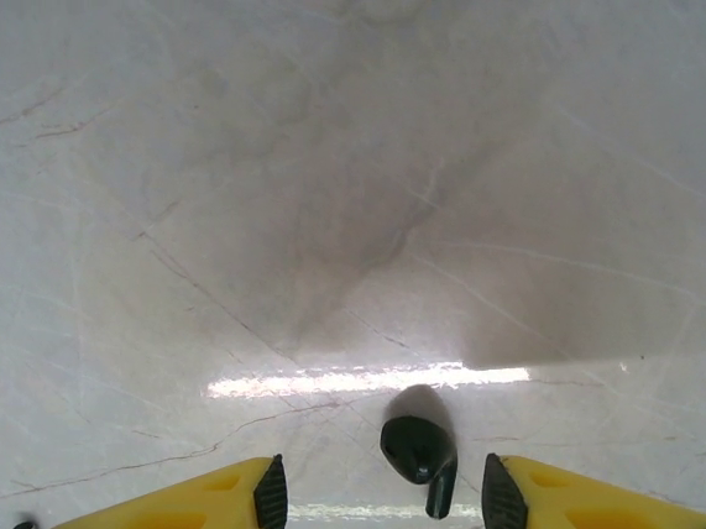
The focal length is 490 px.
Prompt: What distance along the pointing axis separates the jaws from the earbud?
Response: 0.016 metres

